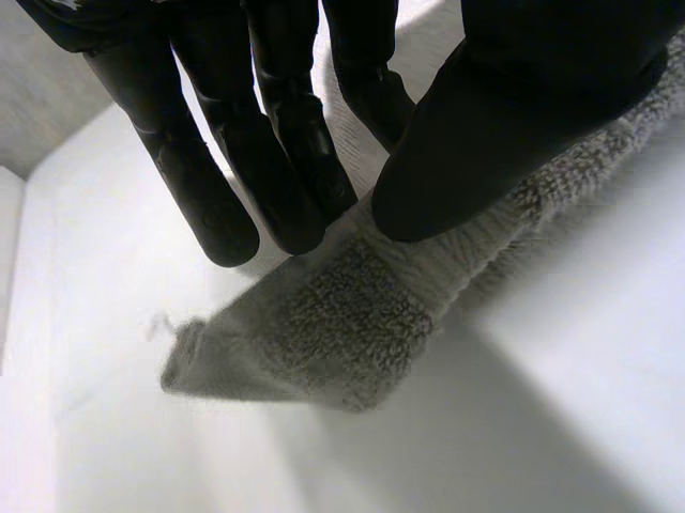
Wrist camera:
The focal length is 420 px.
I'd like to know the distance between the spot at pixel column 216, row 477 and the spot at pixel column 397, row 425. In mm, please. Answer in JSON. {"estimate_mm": 105}
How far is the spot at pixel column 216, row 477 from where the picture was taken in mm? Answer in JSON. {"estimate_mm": 222}
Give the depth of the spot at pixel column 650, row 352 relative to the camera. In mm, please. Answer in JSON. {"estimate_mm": 162}
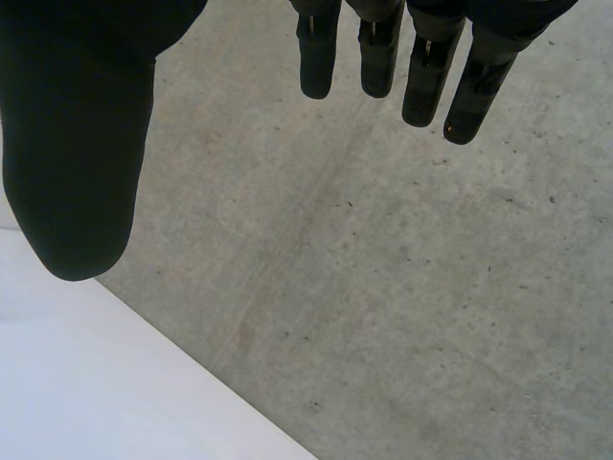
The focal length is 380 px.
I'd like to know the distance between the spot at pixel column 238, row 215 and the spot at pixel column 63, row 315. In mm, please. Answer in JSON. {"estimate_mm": 360}
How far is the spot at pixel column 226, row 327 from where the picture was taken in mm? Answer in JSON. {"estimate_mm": 753}
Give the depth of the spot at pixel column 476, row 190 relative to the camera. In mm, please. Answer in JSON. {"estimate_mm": 656}
